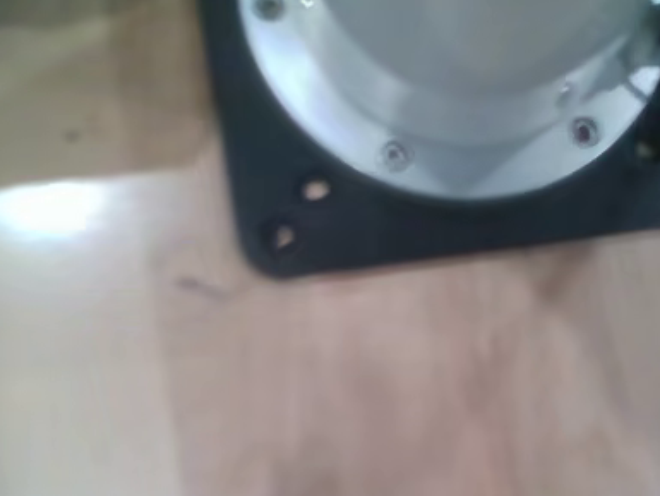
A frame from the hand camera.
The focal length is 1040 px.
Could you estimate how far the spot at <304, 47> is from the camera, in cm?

28.5 centimeters.

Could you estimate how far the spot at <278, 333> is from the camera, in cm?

29.4 centimeters.

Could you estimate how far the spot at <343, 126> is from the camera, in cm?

28.1 centimeters.

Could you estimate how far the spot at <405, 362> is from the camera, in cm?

29.3 centimeters.

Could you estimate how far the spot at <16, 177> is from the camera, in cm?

30.2 centimeters.

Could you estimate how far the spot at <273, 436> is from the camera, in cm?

28.8 centimeters.

